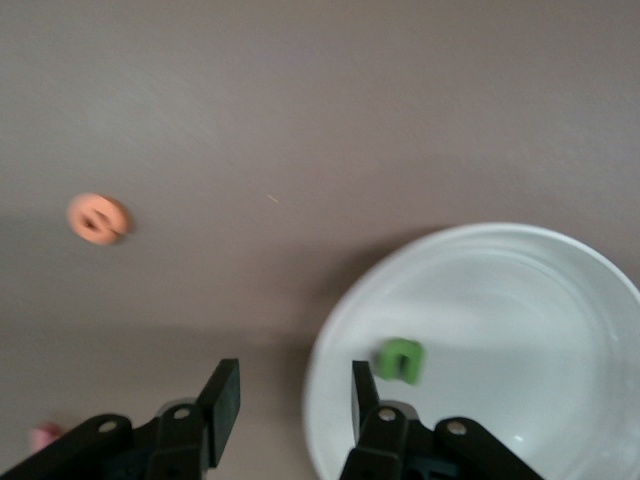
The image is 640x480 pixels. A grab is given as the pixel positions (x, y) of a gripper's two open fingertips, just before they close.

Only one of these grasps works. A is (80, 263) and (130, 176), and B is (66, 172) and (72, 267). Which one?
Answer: A

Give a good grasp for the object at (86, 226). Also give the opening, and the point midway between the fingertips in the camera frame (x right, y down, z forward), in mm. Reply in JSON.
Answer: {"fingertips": [[94, 176], [112, 260]], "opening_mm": 47, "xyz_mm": [-122, -12, 214]}

